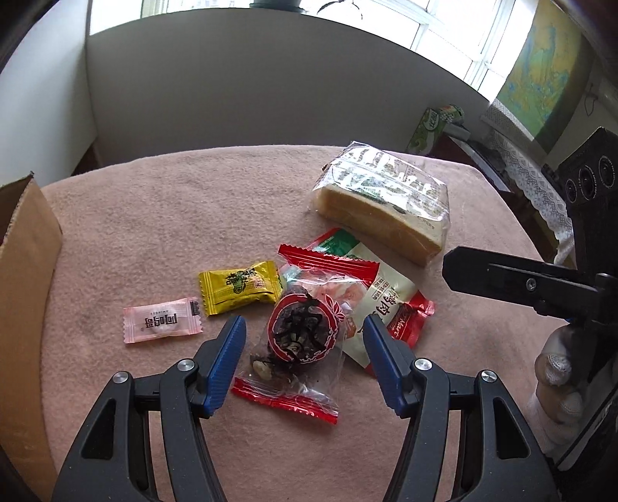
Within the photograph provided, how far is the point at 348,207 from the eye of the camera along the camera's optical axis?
0.562 feet

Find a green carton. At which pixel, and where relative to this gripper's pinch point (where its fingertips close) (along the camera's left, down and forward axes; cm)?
(429, 127), offset (-47.5, -52.5, 58.6)

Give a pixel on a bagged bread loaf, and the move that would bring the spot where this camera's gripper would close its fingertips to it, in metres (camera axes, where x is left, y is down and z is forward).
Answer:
[382, 201], offset (-0.058, -0.075, 0.035)

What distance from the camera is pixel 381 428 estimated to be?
0.103m

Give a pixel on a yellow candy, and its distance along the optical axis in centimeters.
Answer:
[239,287], 13.0 centimeters

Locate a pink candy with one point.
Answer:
(163, 321)

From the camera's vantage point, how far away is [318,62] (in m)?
0.493

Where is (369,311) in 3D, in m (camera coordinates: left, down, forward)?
(-0.038, 0.032, 0.134)

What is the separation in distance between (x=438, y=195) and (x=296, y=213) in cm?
12.4

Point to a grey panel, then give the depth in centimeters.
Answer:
(251, 84), 49.9 centimeters

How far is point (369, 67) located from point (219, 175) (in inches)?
26.07

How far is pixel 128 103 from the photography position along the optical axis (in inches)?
15.59

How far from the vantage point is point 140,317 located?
0.359 ft

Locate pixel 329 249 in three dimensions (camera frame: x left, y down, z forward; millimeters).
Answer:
(-17, -5, 167)

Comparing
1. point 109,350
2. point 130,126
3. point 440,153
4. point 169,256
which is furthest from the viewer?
point 440,153

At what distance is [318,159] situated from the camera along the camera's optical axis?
238 millimetres

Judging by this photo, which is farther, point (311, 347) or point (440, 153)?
point (440, 153)

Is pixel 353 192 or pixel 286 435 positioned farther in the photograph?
pixel 353 192

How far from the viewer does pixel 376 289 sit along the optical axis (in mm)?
141

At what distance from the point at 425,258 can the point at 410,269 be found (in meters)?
0.015

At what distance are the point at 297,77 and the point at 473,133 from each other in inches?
36.61

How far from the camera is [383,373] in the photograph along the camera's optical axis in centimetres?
7.8

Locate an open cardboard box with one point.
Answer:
(22,270)
